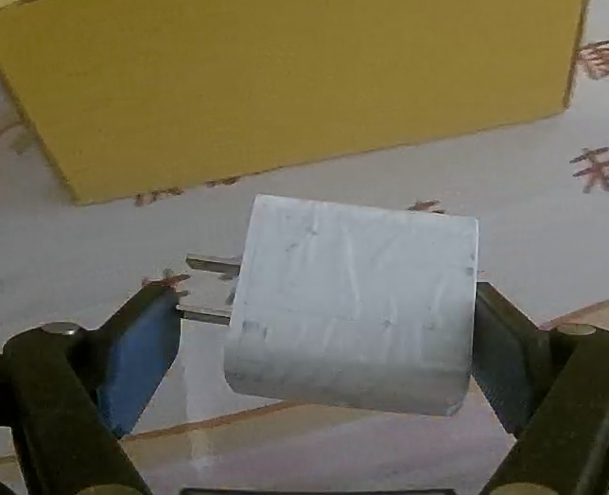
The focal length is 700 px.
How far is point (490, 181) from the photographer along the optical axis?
0.305 meters

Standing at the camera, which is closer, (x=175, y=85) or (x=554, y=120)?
(x=175, y=85)

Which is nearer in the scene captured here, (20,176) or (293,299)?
(293,299)

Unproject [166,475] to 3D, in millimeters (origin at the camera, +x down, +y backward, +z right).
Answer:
(87, -254, -51)

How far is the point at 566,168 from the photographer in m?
0.303

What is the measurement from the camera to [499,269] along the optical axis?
0.926ft

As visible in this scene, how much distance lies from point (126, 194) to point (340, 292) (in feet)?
0.706

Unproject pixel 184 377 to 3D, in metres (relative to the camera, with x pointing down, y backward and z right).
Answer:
(0.052, -0.274, -0.047)

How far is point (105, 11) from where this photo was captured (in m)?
0.234

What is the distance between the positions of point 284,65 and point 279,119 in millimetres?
31

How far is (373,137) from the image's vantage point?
1.022ft

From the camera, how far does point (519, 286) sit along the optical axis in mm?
276

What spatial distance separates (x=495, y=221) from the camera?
294mm

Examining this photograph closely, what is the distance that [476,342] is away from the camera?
0.124 metres

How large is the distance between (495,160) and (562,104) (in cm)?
4.4

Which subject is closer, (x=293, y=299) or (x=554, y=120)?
(x=293, y=299)

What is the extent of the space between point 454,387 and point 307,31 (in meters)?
0.171

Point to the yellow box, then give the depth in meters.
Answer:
(283, 29), 0.252 meters
